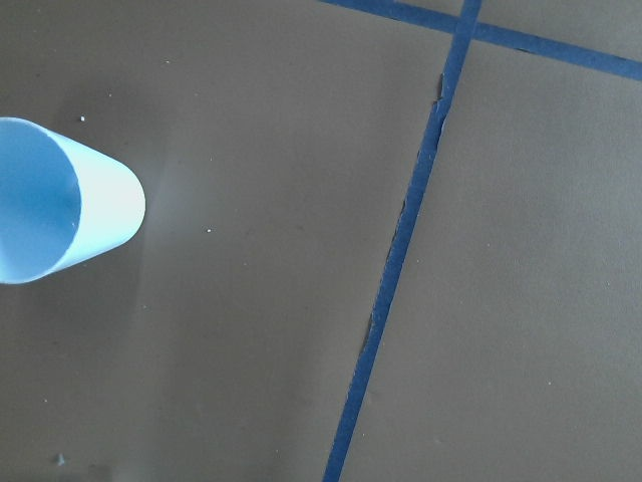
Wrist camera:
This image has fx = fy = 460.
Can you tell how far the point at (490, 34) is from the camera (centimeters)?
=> The point at (490, 34) sits about 27.1 cm away.
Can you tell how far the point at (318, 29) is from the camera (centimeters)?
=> The point at (318, 29) sits about 27.9 cm away.
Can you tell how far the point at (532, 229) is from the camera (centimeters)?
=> The point at (532, 229) sits about 27.6 cm away.
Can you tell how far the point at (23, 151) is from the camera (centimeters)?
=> The point at (23, 151) sits about 24.0 cm away.
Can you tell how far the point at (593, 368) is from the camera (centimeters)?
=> The point at (593, 368) sits about 27.8 cm away.
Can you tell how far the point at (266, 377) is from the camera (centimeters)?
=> The point at (266, 377) sits about 29.7 cm away.
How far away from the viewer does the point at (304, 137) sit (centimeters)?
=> 28.4 cm from the camera.
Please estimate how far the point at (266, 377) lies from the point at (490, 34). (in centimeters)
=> About 24.8 cm.
